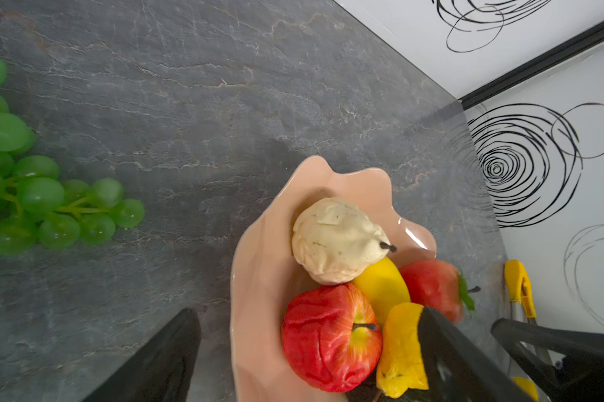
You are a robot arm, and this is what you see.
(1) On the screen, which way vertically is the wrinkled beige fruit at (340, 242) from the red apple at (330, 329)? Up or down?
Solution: up
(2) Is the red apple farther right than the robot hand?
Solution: yes
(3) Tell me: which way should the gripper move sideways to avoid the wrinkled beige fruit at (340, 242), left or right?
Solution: left
